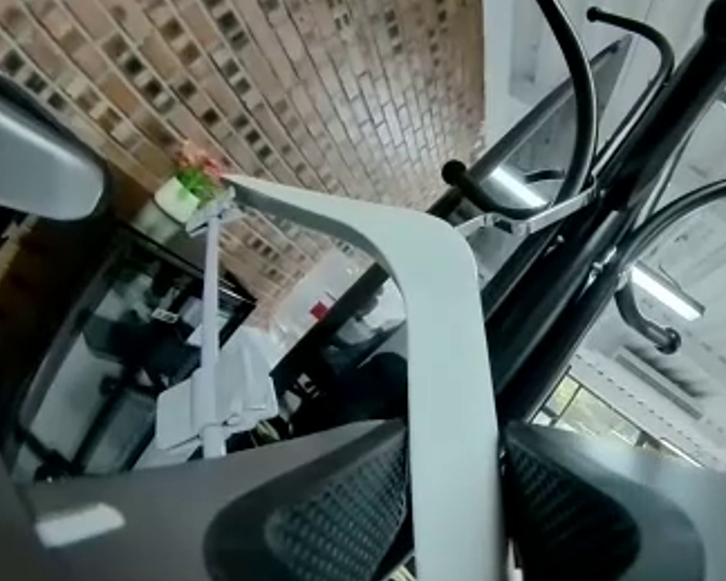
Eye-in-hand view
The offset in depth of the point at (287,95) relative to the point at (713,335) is -899 millimeters.
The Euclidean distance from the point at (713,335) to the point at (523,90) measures 2516 millimeters.
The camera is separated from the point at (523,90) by 1638 millimeters.
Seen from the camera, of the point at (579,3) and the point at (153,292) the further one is the point at (579,3).
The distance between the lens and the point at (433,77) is 1210 millimeters.
